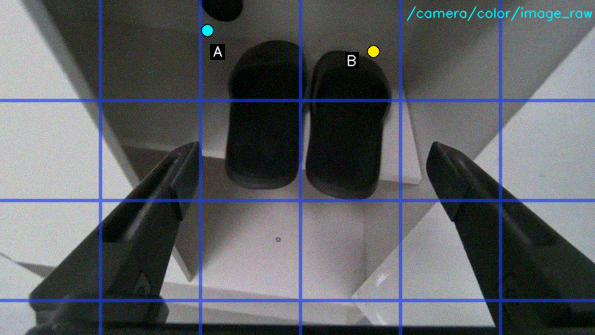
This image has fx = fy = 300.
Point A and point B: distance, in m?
0.21 meters
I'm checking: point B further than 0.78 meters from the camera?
nope
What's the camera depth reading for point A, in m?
0.38 meters
